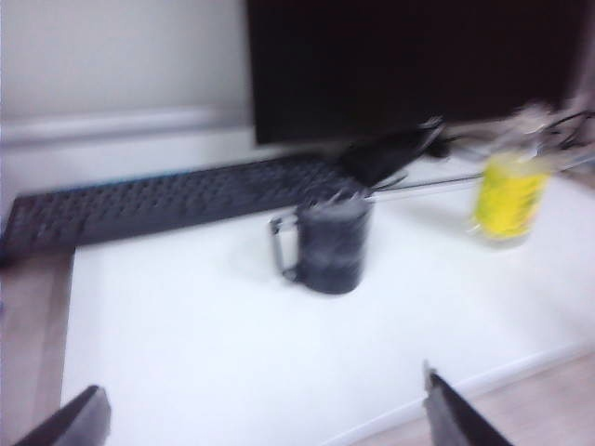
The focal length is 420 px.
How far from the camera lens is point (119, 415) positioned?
0.318 meters

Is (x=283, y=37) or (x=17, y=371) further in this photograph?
(x=283, y=37)

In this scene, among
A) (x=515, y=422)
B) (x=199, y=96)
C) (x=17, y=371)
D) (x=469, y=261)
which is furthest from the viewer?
(x=199, y=96)

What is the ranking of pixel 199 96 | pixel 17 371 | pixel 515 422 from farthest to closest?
pixel 199 96 > pixel 17 371 > pixel 515 422

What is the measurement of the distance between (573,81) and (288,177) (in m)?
0.484

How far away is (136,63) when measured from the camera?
56.6 cm

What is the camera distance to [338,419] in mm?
320

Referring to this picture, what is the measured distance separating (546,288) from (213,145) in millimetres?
474

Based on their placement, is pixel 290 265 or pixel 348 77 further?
pixel 348 77

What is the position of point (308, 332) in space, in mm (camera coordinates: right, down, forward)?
(3, 101, 393)

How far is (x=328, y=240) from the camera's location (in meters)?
0.397

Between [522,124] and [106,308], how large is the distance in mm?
472

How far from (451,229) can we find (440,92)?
0.206 m

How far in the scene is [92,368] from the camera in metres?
0.353

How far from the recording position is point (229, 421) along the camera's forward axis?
31.6 centimetres

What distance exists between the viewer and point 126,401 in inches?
12.89

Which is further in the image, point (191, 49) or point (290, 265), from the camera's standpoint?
point (191, 49)

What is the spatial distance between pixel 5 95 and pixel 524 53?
0.707 m

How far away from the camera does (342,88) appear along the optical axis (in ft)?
1.825

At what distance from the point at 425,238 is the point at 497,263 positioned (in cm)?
8.7

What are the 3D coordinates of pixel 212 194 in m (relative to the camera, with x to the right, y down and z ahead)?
(-0.124, -0.039, 0.563)

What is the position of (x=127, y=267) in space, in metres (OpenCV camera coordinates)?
(-0.196, 0.048, 0.467)

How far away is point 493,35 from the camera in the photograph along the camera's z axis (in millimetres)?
585
